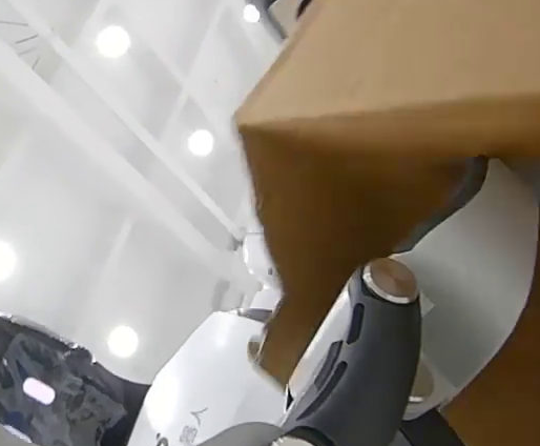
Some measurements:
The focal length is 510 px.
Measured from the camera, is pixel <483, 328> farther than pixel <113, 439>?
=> no
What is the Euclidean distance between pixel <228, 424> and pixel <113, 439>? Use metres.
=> 0.21
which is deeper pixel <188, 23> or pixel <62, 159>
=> pixel <188, 23>
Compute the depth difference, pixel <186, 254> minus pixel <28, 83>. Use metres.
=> 1.42
